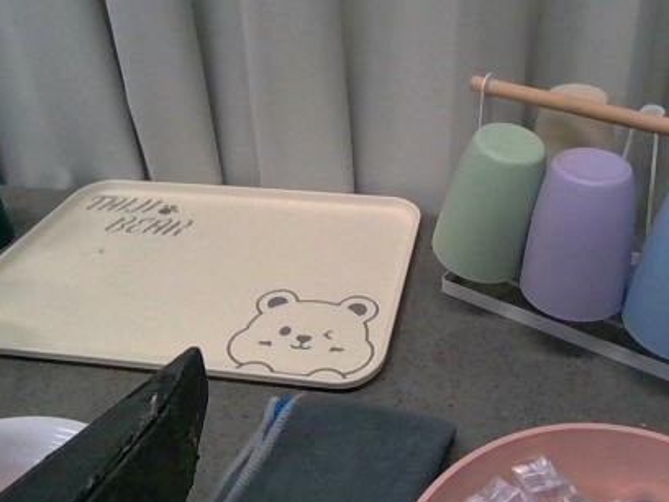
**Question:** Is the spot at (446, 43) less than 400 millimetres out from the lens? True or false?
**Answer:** false

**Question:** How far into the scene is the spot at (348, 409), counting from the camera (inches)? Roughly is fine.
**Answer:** Its depth is about 18 inches.

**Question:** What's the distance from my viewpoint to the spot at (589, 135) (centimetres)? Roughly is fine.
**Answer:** It's about 50 centimetres away.

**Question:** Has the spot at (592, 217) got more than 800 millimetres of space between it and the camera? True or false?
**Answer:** false

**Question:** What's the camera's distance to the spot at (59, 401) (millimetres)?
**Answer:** Somewhere near 507 millimetres.

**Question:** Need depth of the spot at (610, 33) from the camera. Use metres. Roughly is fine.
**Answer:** 0.55 metres, roughly.

